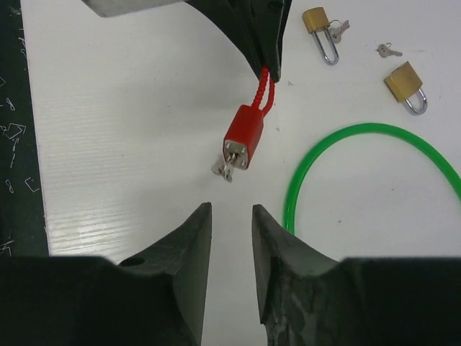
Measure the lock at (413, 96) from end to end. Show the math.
Real size: about 7.2 cm
Endpoints: (395, 70), (424, 112)
Size in pixels = sqrt((424 - 395)^2 + (112 - 70)^2) = 51 px
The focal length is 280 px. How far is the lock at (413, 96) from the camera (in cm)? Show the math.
Depth = focal length * real size / size in pixels = 280 * 7.2 / 51 = 39.5 cm
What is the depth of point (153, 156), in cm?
27.2
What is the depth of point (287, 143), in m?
0.321
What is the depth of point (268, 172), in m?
0.308
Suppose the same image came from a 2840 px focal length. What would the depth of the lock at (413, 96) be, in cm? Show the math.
Depth = focal length * real size / size in pixels = 2840 * 7.2 / 51 = 400.9 cm
